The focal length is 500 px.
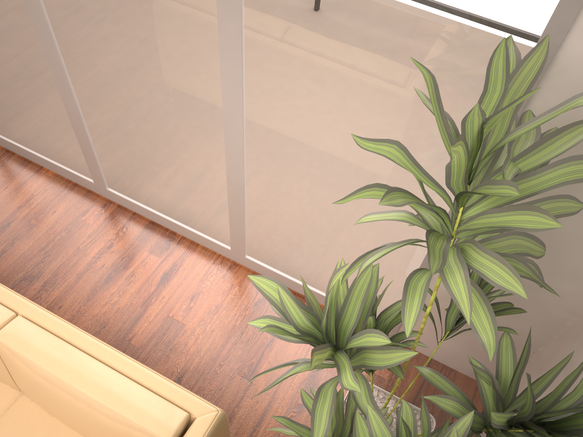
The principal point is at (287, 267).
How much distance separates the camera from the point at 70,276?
2980mm

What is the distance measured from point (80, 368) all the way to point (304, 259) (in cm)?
128

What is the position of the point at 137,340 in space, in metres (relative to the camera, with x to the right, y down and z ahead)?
(-0.83, 0.41, 2.79)

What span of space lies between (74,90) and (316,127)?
1385 millimetres

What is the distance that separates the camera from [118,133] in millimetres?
2660

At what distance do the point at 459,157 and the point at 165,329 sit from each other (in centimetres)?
215

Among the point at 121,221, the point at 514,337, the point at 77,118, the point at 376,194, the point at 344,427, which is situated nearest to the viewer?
the point at 376,194

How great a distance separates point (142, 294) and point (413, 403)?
1648 mm

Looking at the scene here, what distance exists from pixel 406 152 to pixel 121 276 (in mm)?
2229

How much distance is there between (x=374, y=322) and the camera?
1694 mm

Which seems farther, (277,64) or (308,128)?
(308,128)

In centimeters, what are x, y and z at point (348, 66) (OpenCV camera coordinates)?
(20, -67, 168)

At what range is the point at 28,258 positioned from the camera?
3.03 m

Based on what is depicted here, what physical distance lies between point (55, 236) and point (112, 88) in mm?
1159

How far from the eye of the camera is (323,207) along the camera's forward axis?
2.30 meters

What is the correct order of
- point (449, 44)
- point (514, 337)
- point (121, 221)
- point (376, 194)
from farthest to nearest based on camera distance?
point (121, 221) → point (514, 337) → point (449, 44) → point (376, 194)

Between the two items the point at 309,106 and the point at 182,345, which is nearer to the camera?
the point at 309,106

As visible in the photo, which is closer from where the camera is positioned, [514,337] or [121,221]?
[514,337]

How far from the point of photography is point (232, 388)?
8.78 feet

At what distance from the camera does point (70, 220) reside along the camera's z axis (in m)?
3.20

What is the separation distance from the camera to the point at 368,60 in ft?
5.34

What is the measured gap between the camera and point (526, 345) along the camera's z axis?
146cm

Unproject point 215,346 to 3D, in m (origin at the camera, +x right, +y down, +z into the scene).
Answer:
(-0.40, 0.44, 2.80)
